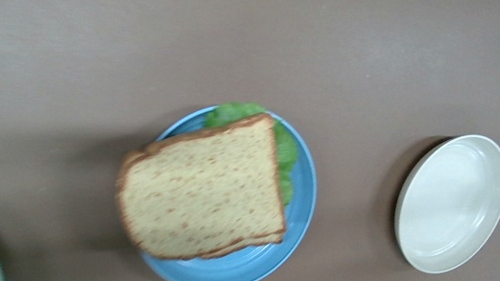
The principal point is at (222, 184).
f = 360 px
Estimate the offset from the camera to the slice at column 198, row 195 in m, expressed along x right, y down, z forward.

-0.022, 0.009, 0.320

